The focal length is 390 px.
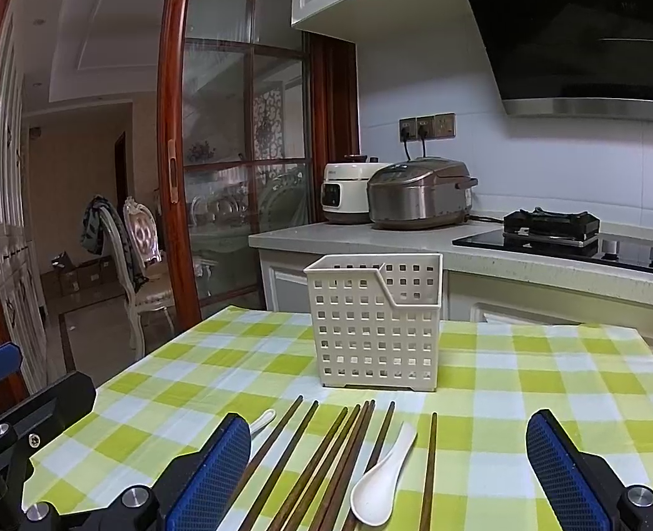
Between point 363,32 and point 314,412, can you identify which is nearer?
point 314,412

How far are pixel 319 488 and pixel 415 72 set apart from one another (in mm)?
1499

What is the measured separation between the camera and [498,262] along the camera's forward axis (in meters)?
0.665

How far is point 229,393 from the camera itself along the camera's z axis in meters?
0.459

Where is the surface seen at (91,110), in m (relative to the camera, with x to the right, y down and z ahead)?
(-3.197, -2.136, 4.168)

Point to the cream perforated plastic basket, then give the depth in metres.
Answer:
(378,322), 0.411 metres

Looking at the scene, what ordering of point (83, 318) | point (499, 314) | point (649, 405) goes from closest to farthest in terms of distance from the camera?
point (649, 405) → point (499, 314) → point (83, 318)

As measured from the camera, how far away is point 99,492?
0.278m

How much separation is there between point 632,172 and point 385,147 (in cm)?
97.9

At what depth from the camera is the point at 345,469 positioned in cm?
30.0

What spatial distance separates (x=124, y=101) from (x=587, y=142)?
506.2cm

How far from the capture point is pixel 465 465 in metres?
0.286

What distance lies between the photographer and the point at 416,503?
0.826 feet

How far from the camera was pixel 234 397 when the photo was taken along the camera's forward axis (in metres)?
0.447

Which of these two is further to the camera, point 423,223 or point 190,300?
point 190,300

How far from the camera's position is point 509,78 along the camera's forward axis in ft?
3.185

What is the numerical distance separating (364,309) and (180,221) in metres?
1.050

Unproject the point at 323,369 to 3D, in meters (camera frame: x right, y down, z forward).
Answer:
(-0.005, 0.122, 0.447)
